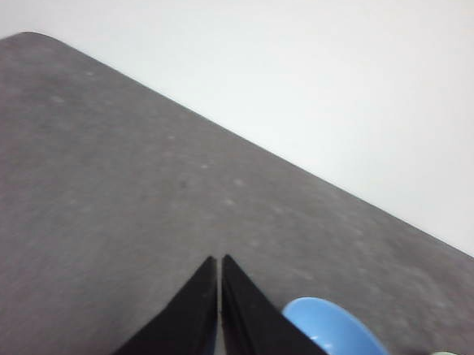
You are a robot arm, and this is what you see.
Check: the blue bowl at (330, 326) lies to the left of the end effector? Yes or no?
No.
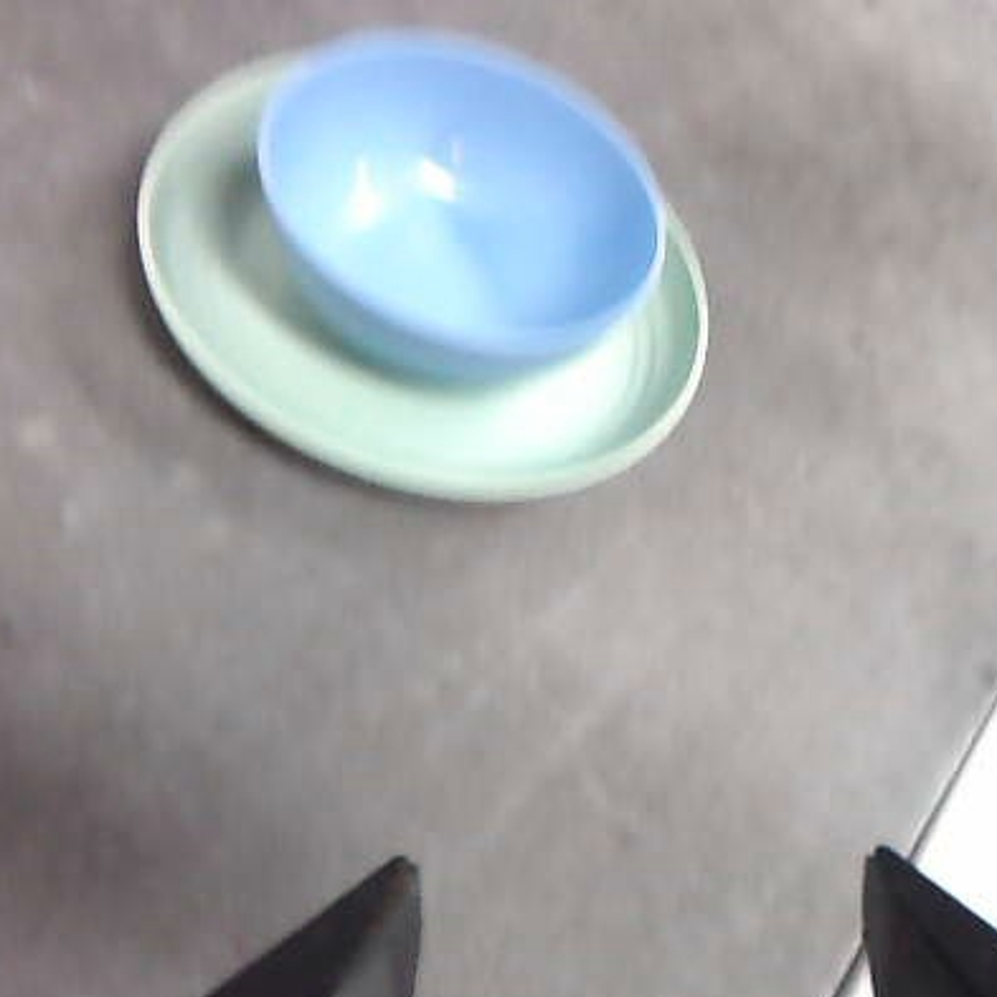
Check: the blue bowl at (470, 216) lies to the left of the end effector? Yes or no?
Yes.
